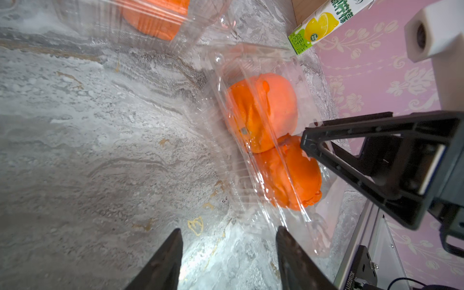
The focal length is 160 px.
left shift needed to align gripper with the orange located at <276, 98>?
no
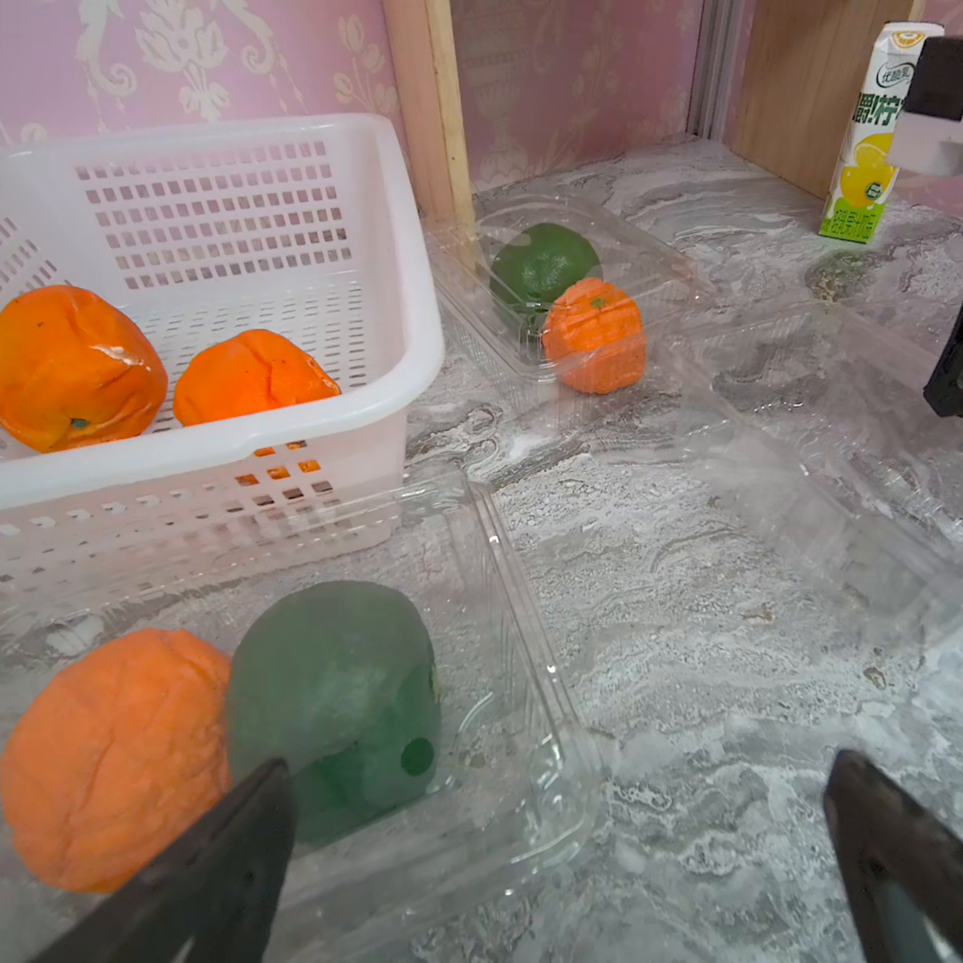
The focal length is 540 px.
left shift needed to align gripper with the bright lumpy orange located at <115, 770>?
yes
